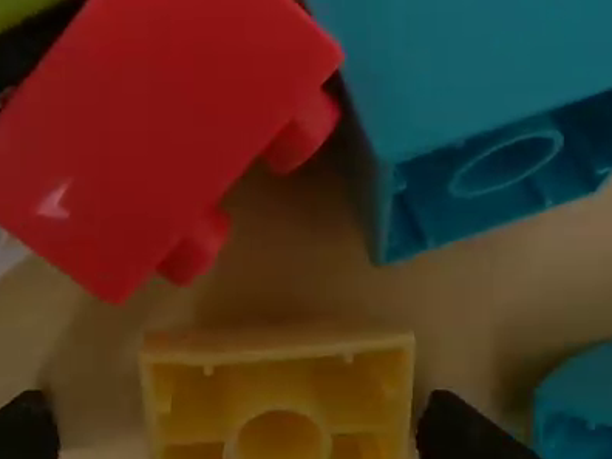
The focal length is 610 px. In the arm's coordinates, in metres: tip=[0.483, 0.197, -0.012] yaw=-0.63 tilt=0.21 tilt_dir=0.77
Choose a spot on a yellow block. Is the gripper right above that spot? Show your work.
Yellow block: at (280, 447)
Spot straight below the gripper: (234, 425)
Offset right in the image: about 0.006 m
Offset up in the image: about 0.007 m, ignoring height (the point only appears below the landing spot because of the viewpoint)
Image right, in the arm's axes = (cos(yaw), sin(yaw)) = (cos(-0.63), sin(-0.63)) = (0.808, -0.589)
Image up, in the arm's axes = (-sin(yaw), cos(yaw)) = (0.589, 0.808)
Move = offset right * image right + offset up * image up = 0.006 * (0.808, -0.589) + 0.007 * (0.589, 0.808) = (0.009, 0.002) m
Target = tip + move = (0.483, 0.197) + (0.009, 0.002) = (0.492, 0.199) m
Distance to move = sqrt(0.009^2 + 0.002^2) = 0.009 m
Lined up (within 0.02 m)? 0.009 < 0.02, so yes
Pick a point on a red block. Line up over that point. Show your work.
Red block: at (158, 101)
Spot straight below the gripper: (234, 425)
Offset right in the image: about -0.007 m
Offset up in the image: about 0.053 m
Image right, in the arm's axes = (cos(yaw), sin(yaw)) = (cos(-0.63), sin(-0.63)) = (0.808, -0.589)
Image up, in the arm's axes = (-sin(yaw), cos(yaw)) = (0.589, 0.808)
Move = offset right * image right + offset up * image up = -0.007 * (0.808, -0.589) + 0.053 * (0.589, 0.808) = (0.026, 0.047) m
Target = tip + move = (0.483, 0.197) + (0.026, 0.047) = (0.509, 0.244) m
Distance to move = sqrt(0.026^2 + 0.047^2) = 0.054 m
Lined up before moving (within 0.02 m)? 0.054 >= 0.02, so no
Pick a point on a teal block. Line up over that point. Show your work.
Teal block: at (489, 16)
Spot straight below the gripper: (234, 425)
Offset right in the image: about 0.024 m
Offset up in the image: about 0.060 m
Image right, in the arm's axes = (cos(yaw), sin(yaw)) = (cos(-0.63), sin(-0.63)) = (0.808, -0.589)
Image up, in the arm's axes = (-sin(yaw), cos(yaw)) = (0.589, 0.808)
Move = offset right * image right + offset up * image up = 0.024 * (0.808, -0.589) + 0.060 * (0.589, 0.808) = (0.055, 0.034) m
Target = tip + move = (0.483, 0.197) + (0.055, 0.034) = (0.538, 0.231) m
Distance to move = sqrt(0.055^2 + 0.034^2) = 0.065 m
Lined up before moving (within 0.02 m)? 0.065 >= 0.02, so no
